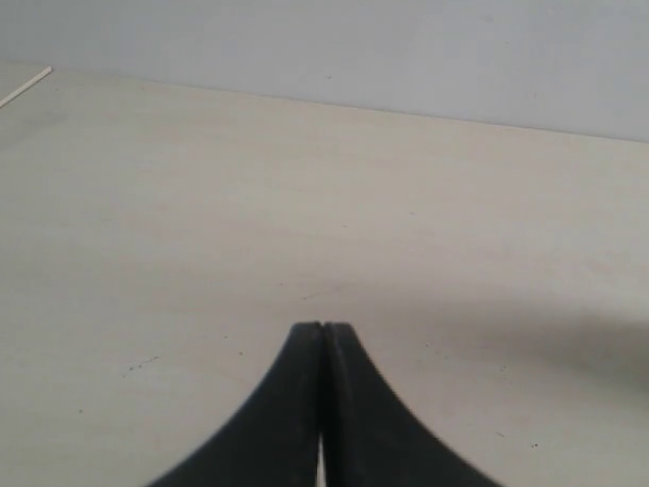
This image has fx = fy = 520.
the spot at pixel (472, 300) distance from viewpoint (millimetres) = 401
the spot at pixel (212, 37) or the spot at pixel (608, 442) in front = spot at pixel (608, 442)
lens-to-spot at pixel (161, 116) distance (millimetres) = 589
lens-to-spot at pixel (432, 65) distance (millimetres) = 627
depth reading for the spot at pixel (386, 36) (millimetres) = 610
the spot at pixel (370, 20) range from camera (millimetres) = 601
